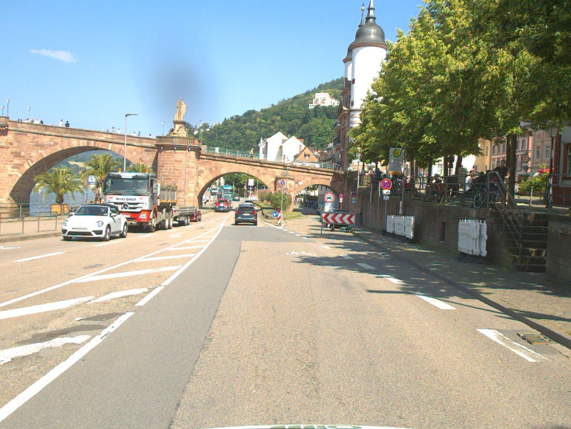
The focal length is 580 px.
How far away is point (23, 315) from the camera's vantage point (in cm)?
783

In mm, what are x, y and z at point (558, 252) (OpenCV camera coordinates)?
(5504, 740, 11622)

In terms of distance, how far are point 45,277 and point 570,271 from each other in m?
10.3

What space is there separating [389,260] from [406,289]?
245 inches

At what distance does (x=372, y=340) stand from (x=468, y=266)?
769 centimetres

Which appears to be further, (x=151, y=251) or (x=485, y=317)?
(x=151, y=251)

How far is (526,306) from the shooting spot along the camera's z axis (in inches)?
329

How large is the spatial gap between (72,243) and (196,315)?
561 inches

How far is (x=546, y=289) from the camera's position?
385 inches

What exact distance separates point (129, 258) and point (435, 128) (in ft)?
44.8

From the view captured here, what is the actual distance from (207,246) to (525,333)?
47.5 feet

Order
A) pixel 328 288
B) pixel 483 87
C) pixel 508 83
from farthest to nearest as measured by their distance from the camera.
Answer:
pixel 508 83 → pixel 483 87 → pixel 328 288

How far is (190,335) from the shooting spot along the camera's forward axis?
6.74m

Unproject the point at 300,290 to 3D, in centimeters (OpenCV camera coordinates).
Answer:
(27, 129, 1025)

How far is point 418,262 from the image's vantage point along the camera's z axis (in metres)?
15.4

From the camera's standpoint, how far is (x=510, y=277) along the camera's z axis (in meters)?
11.5

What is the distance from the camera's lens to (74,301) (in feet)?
29.0

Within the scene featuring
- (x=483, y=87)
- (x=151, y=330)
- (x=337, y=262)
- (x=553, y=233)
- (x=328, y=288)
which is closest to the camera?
(x=151, y=330)

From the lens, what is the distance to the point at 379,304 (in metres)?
8.81

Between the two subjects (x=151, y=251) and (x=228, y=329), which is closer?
(x=228, y=329)

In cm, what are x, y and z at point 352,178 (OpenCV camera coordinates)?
(743, -378, 6391)

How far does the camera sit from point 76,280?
1125 cm

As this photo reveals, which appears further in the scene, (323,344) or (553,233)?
(553,233)
